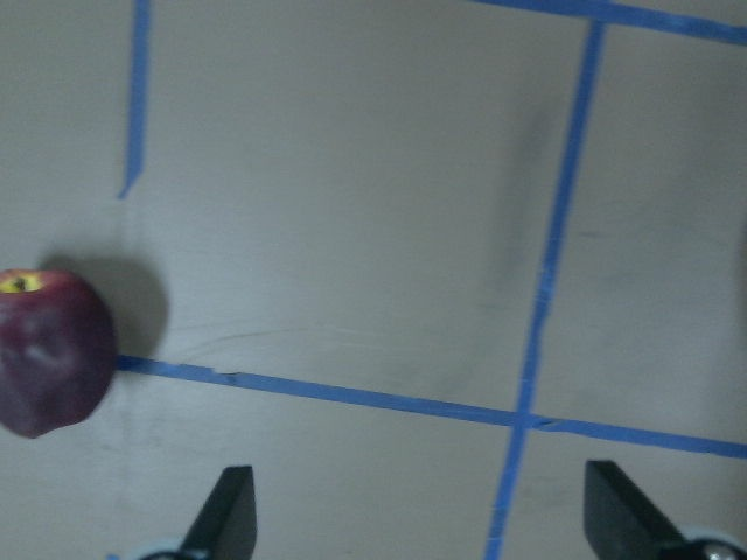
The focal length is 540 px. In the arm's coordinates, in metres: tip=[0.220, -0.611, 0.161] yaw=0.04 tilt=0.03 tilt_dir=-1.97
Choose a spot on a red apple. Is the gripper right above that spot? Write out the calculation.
Red apple: at (58, 338)
Going straight down, the gripper lands at: (399, 338)
Error right in the image ≈ -0.174 m
Error up in the image ≈ 0.016 m
Image right, in the arm's axes = (cos(yaw), sin(yaw)) = (cos(0.04), sin(0.04)) = (0.999, 0.040)
Image up, in the arm's axes = (-sin(yaw), cos(yaw)) = (-0.040, 0.999)
Move = error right × image right + error up × image up = -0.174 × (0.999, 0.040) + 0.016 × (-0.040, 0.999) = (-0.174, 0.009) m
New position = tip + move = (0.220, -0.611) + (-0.174, 0.009) = (0.046, -0.602) m
Distance to move = √((-0.174)² + 0.009²) = 0.174 m
Lined up (within 0.02 m)? 0.174 ≥ 0.02, so no
